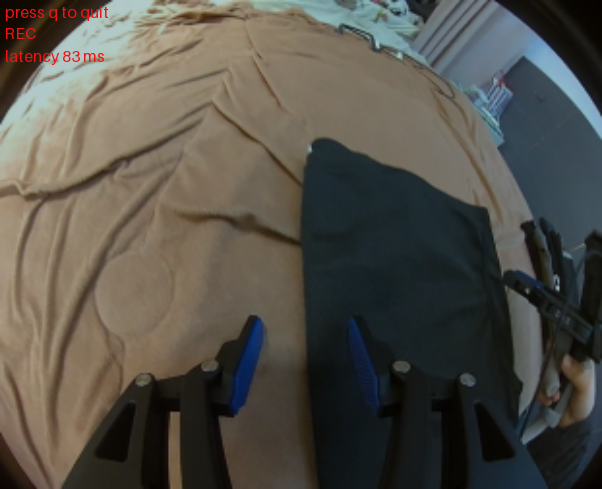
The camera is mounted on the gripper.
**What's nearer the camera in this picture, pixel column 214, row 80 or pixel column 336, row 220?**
pixel column 336, row 220

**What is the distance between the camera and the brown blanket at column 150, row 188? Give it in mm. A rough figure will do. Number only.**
128

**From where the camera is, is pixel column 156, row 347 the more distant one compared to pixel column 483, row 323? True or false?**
false

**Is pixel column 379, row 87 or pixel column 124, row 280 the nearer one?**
pixel column 124, row 280

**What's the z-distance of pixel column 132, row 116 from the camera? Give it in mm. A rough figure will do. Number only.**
141

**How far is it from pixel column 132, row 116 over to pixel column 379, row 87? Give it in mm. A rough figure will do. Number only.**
361

